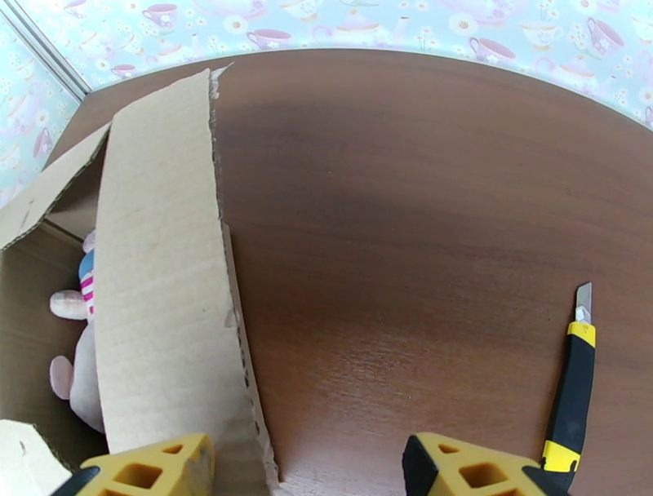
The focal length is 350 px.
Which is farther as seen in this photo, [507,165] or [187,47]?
[187,47]

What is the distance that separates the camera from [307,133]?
13.15 inches

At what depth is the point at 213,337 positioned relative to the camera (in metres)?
0.105

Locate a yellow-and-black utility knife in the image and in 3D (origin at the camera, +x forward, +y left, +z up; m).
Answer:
[571,383], at (0.199, -0.201, -0.086)

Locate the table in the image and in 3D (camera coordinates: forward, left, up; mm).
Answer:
(392, 205), at (290, -66, 59)

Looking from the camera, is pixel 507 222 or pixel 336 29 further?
pixel 336 29

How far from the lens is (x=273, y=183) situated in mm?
321

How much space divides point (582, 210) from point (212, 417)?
1.139ft

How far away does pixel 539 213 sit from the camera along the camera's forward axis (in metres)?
0.260

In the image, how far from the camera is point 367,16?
1.144 feet

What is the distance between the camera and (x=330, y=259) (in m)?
0.285

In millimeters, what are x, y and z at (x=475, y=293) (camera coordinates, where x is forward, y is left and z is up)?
(252, -126, -16)

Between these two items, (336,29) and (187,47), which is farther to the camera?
(187,47)

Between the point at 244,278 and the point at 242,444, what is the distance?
0.209 m

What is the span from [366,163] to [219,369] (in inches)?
10.12

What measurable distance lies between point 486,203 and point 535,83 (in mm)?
220

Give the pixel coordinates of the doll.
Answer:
(75, 379)

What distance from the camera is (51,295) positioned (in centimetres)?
22.1

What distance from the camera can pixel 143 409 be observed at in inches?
4.04

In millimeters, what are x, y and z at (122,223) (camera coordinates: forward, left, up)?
(125, 80, 21)
